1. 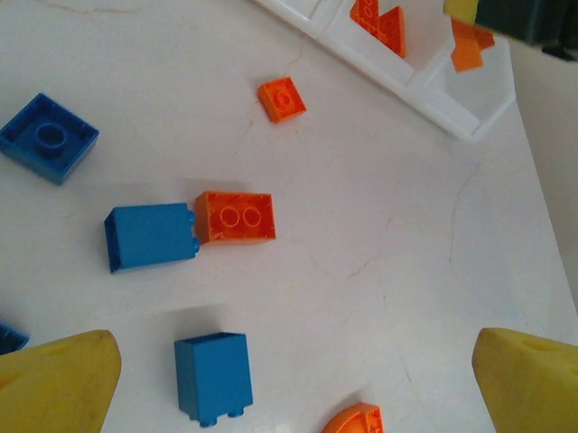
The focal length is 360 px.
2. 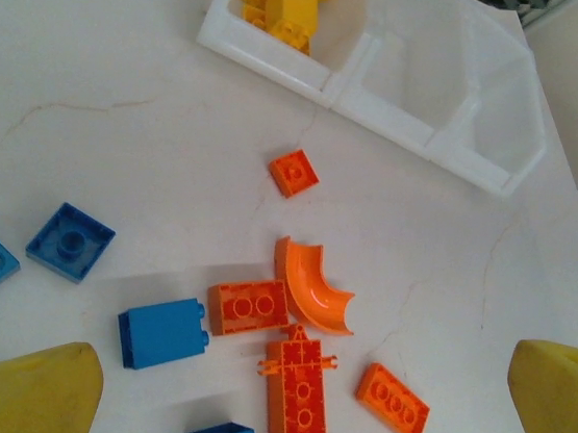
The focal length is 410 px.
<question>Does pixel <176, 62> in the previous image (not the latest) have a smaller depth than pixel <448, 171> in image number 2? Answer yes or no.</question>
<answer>yes</answer>
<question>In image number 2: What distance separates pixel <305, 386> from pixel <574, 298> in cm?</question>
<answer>43.9 cm</answer>
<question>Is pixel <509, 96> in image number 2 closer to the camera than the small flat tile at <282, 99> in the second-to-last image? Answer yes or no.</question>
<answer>no</answer>
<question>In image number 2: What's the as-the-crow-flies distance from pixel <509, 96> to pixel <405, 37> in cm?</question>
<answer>13.9 cm</answer>
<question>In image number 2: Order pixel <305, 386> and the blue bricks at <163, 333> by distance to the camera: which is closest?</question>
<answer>the blue bricks at <163, 333></answer>
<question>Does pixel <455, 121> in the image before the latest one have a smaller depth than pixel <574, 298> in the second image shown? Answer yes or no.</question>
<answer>yes</answer>
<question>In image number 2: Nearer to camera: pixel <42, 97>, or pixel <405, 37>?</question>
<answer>pixel <42, 97></answer>
